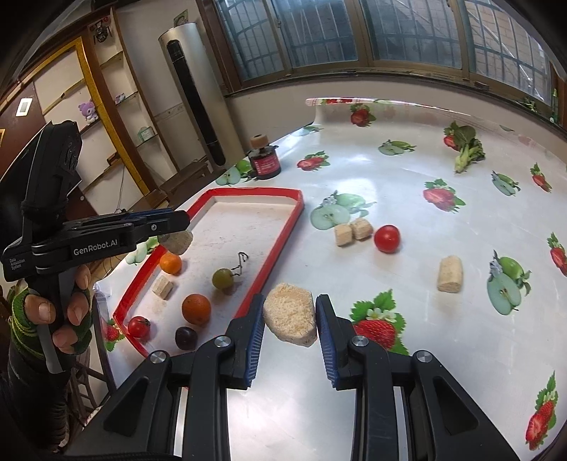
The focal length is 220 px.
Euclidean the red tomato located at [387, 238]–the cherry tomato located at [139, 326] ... 330 millimeters
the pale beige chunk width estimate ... 27 millimeters
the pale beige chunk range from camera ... 103 millimeters
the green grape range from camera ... 254 millimeters
